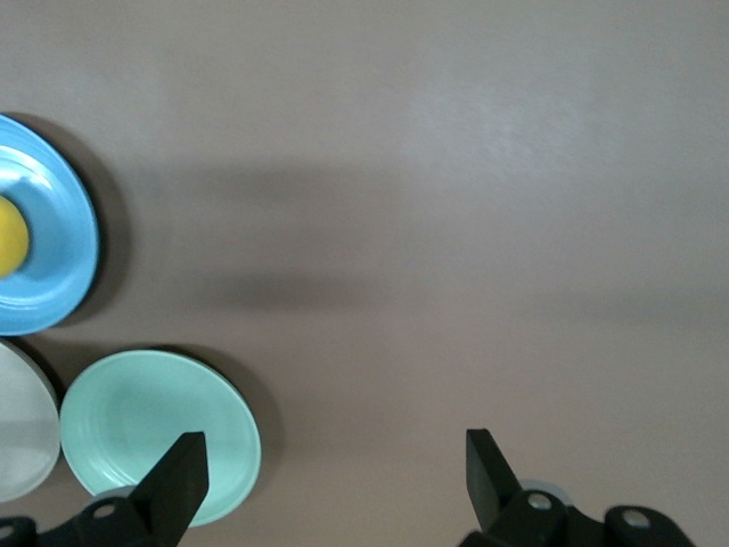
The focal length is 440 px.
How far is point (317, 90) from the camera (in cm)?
35.8
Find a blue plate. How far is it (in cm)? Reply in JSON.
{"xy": [54, 278], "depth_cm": 39.8}
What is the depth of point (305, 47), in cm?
35.0
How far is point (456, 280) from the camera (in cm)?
39.6
